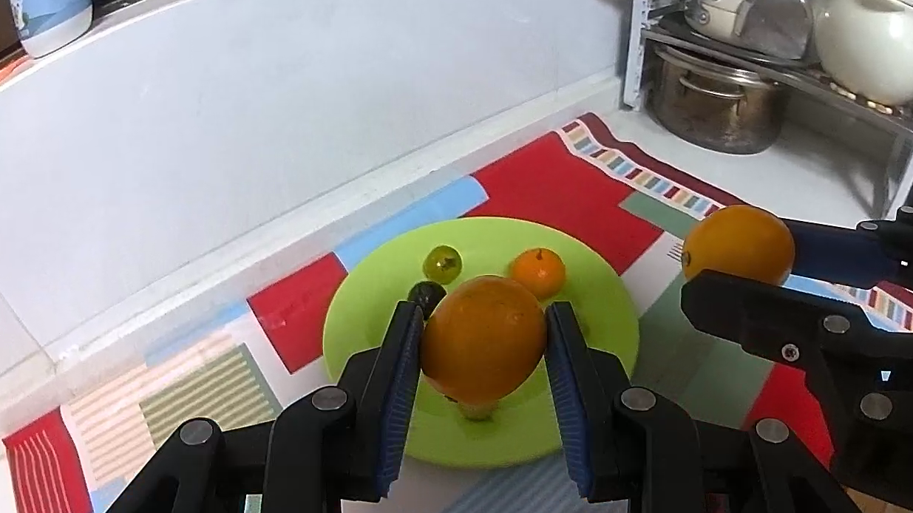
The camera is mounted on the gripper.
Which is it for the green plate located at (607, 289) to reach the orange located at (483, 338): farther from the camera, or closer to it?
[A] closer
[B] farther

[A] closer

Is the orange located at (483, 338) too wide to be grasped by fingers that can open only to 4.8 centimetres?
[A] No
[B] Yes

[A] No

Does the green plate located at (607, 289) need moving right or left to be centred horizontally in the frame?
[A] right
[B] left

[B] left

